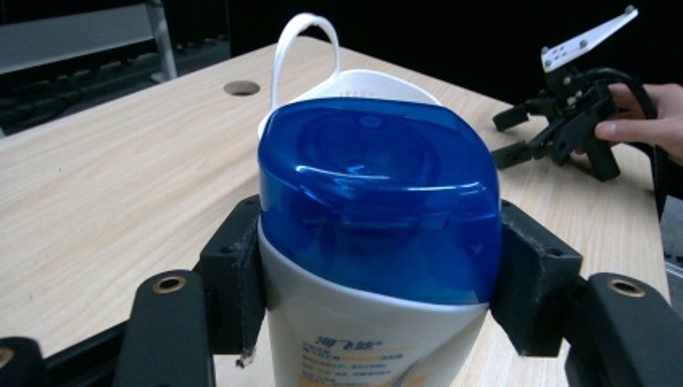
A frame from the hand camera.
How far is the spot at pixel (163, 110) from where the picture was taken? (in inches) Leave out the unit. 16.4
What depth does the camera see the blue-capped bottle located at (374, 218) at? (in inches) Leave out the unit. 2.5
Okay, the spot at pixel (223, 362) versus the spot at pixel (556, 320): which one's closer to the camera? spot at pixel (556, 320)
